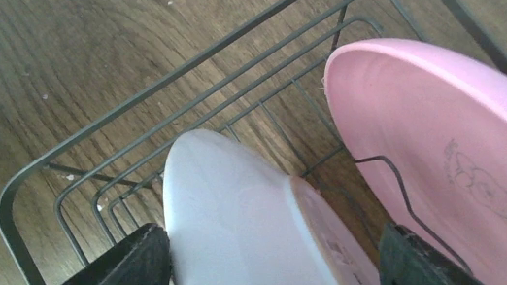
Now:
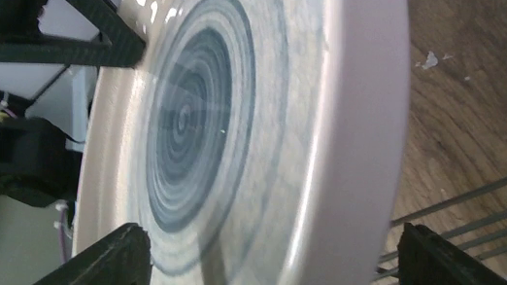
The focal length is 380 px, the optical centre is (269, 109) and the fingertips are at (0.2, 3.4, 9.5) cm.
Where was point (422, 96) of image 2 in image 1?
[132, 21]
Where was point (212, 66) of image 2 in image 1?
out of view
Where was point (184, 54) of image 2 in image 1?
out of view
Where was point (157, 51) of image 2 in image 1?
out of view
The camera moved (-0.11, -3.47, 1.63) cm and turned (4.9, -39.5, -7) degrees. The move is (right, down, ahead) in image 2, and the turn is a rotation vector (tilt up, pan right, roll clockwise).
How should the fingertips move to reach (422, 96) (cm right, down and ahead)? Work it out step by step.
Match in image 1: (132, 21)
Lens distortion: small
Without the rotation = (132, 21) rotated by (-4.9, 39.5, 7) degrees = (414, 56)
Disparity in y = 56 - 96 = -40 px
Pixels from centre = 56 - 109 = -53 px
Depth = (focal length · move down - pixels from centre · move ahead) / disparity = (380 · (-3.47) - (-53) · 1.63) / (-40) = (-1318.6 - (-86.39)) / (-40) = -1232.21 / (-40) = 30.8 cm
Right of the camera = (x - centre x) · depth / focal length = (422 - 269) · 30.8 / 380 = 12.4 cm
Down from the camera = (y - centre y) · depth / focal length = (96 - 109) · 30.8 / 380 = -1.1 cm
From the fingertips = (right, down, depth) - fingertips = (12.4, -1.1, 30.8) - (0.2, 3.4, 9.5) = (12.2, -4.5, 21.3) cm
Is that point where the fingertips would close? no
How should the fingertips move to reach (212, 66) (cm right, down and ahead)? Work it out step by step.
Match in image 1: out of view, so can't triangulate
Estimated depth ≈ 13.0 cm
Right of the camera = (x - centre x) · depth / focal length = (212 - 269) · 13.0 / 380 = -1.9 cm
Down from the camera = (y - centre y) · depth / focal length = (66 - 109) · 13.0 / 380 = -1.5 cm
From the fingertips = (right, down, depth) - fingertips = (-1.9, -1.5, 13.0) - (0.2, 3.4, 9.5) = (-2.1, -4.9, 3.5) cm
Is that point where the fingertips would close? no
